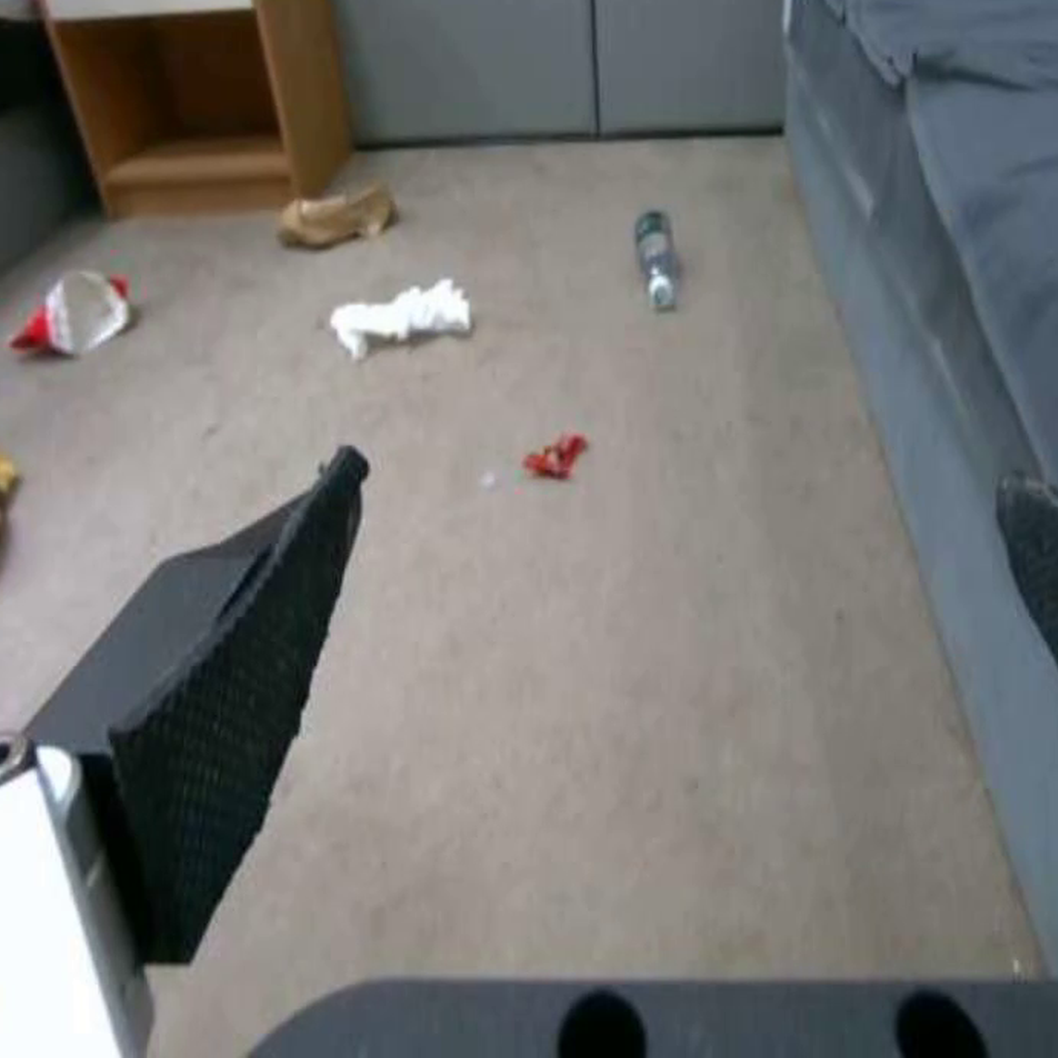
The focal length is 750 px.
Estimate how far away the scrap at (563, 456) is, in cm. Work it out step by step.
Actual span ≈ 7.1 cm
Opposite edges: (531, 475), (587, 444)
Apparent span = √((587 − 531)² + (475 − 444)²) = 64 px
Distance = focal length × actual span ÷ apparent span = 750 × 7.1 ÷ 64 = 83.2 cm
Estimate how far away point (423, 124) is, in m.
1.64
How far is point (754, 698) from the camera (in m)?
0.60
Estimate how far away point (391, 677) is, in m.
0.63
